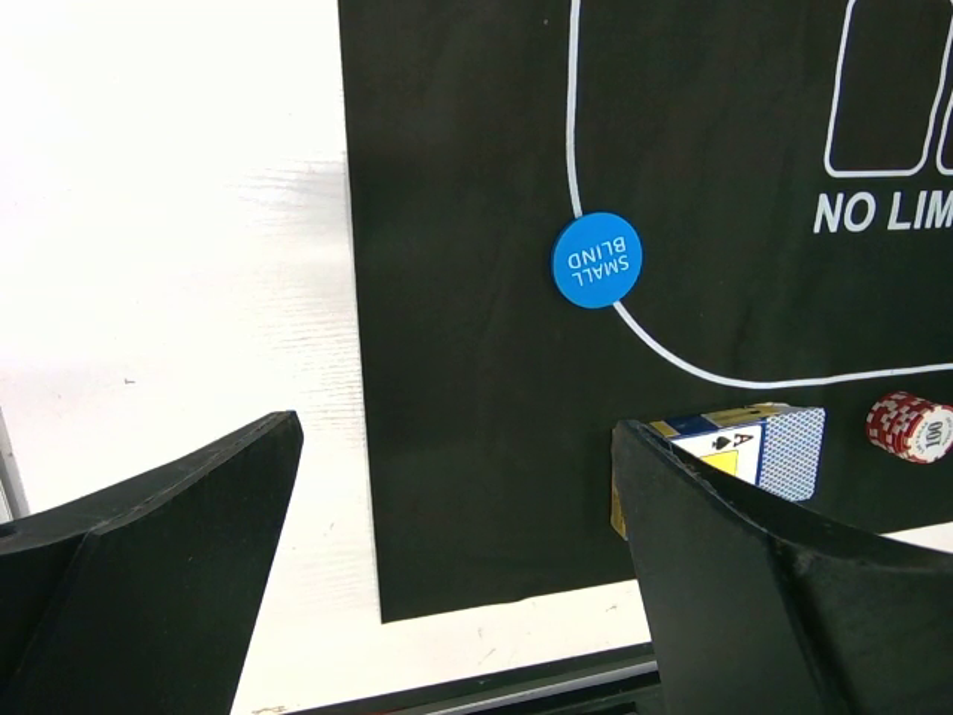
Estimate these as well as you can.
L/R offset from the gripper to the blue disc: Right by 6.8 centimetres
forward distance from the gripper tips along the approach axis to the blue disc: 15.8 centimetres
